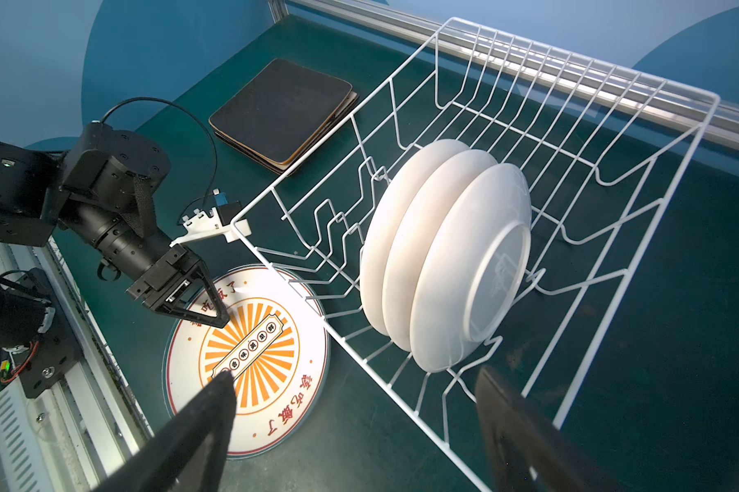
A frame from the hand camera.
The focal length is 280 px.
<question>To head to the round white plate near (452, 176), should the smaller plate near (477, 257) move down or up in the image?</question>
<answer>up</answer>
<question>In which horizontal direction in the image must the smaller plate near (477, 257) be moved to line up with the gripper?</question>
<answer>left</answer>
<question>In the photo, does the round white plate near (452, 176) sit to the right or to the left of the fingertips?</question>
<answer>right</answer>
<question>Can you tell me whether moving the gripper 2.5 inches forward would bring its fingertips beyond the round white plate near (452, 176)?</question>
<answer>no</answer>
